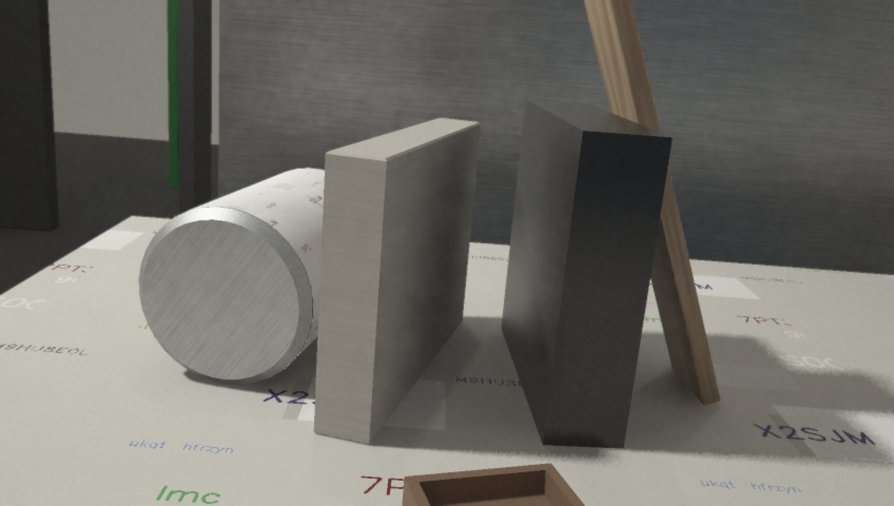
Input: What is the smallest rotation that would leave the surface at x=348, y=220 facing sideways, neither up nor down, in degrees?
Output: 0 degrees
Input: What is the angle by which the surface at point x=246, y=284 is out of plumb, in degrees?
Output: 0 degrees
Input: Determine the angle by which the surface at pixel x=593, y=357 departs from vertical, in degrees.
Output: 0 degrees
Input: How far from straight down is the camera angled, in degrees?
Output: 75 degrees
